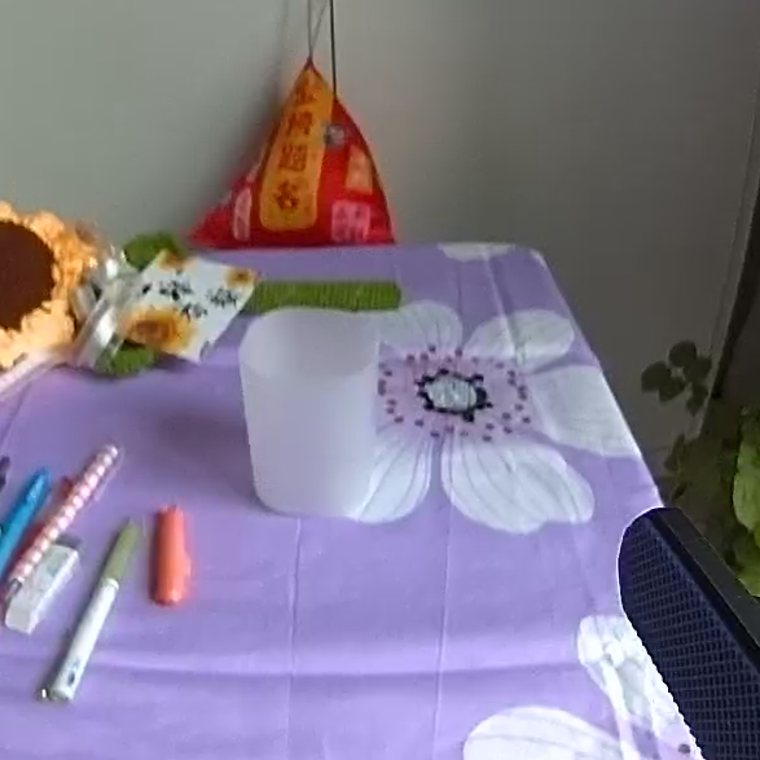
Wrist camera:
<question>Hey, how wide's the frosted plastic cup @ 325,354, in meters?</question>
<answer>Best guess: 0.064 m.</answer>
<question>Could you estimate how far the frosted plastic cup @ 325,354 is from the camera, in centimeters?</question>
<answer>I'd say 42.9 cm.</answer>
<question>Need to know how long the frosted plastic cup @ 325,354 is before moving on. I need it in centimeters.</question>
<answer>Somewhere around 11.2 cm.</answer>
